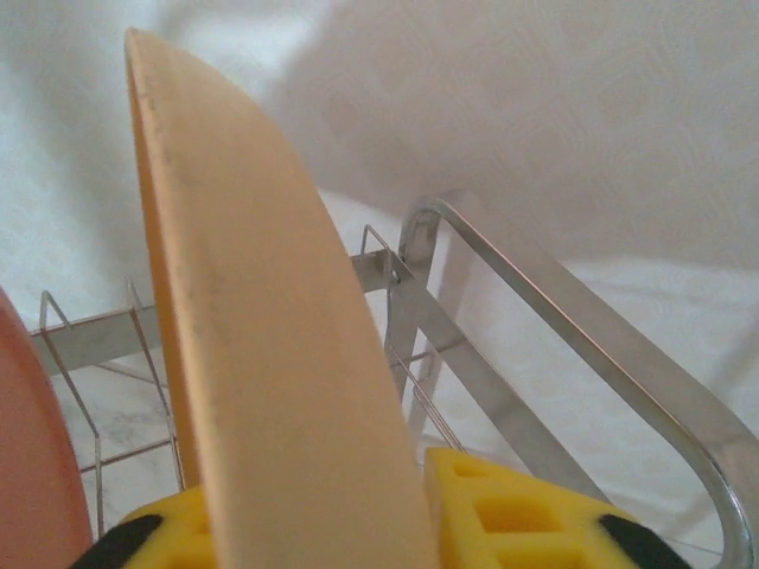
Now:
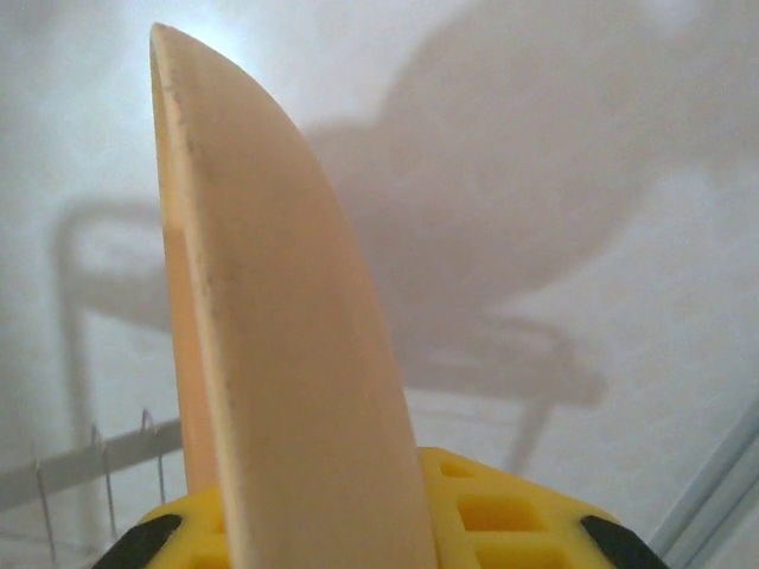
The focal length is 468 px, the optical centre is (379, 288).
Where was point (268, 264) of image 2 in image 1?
moved
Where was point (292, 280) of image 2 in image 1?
moved
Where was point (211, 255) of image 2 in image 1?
moved
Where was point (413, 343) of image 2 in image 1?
[612, 183]
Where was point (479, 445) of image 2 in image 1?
[686, 333]
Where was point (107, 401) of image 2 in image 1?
hidden
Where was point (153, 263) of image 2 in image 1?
[265, 79]
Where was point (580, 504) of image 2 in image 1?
on the gripper
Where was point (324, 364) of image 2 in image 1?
moved
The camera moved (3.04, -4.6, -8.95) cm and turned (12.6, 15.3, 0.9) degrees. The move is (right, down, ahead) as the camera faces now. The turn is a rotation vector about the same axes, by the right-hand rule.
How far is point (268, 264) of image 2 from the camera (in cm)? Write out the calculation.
Same point in image 1: it moved, so can't triangulate
Estimated depth ≈ 6.3 cm
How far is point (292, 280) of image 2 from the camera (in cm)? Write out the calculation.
Same point in image 1: it moved, so can't triangulate
Estimated depth ≈ 6.5 cm
